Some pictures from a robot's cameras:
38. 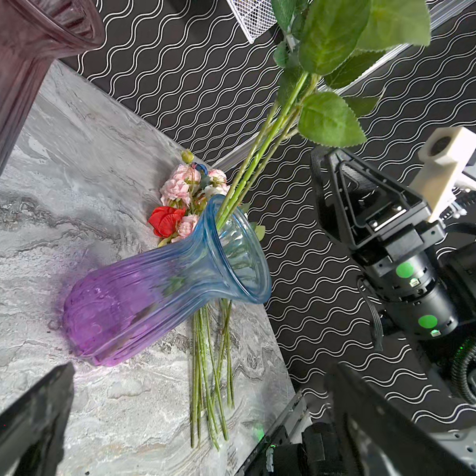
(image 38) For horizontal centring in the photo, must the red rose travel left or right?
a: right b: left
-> a
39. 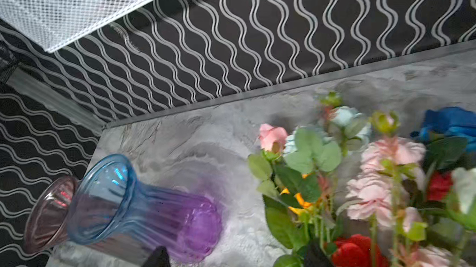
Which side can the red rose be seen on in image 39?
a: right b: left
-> a
